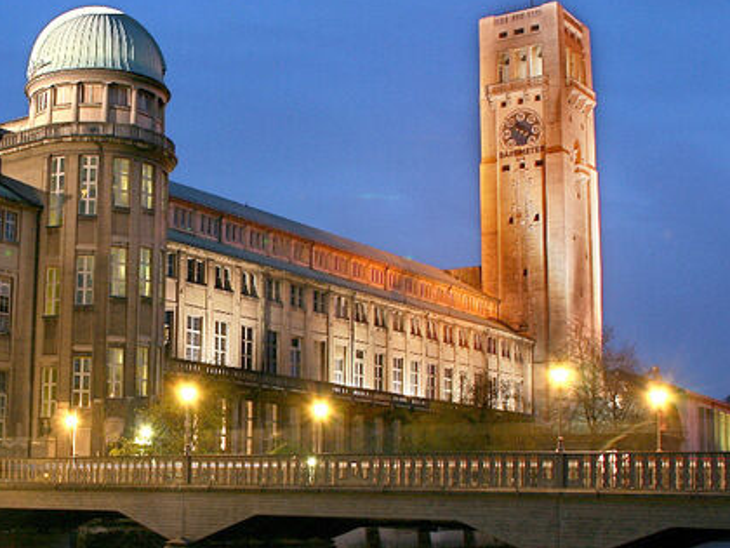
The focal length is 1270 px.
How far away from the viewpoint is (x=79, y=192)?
7445 cm

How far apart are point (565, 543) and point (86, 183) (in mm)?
45822

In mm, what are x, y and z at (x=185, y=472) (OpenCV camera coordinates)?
(-6771, 7455, 47749)

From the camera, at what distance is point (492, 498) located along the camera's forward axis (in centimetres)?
3884

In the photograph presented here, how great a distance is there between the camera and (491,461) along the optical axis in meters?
39.4

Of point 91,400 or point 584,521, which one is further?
point 91,400

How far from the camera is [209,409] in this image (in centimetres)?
7716

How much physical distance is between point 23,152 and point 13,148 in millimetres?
739

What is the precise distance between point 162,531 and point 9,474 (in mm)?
10124

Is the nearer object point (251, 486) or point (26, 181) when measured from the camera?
point (251, 486)

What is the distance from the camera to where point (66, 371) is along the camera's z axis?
238 ft

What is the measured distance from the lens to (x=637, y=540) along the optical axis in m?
35.5

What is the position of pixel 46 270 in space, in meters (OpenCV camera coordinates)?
(-18.88, -0.21, 74.85)

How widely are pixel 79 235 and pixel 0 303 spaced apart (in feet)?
19.7

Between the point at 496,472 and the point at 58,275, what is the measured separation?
42.0m

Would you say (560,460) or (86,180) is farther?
(86,180)

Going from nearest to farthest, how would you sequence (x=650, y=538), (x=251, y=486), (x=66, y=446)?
(x=650, y=538) → (x=251, y=486) → (x=66, y=446)

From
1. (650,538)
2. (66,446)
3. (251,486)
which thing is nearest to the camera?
(650,538)

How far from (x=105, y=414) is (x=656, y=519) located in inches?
1655

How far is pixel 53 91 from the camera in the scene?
7616 cm

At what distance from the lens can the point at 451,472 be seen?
40.4 metres

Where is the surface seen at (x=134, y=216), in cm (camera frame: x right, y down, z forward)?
(-1364, -340, 7489)

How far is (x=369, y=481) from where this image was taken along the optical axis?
42.5 m
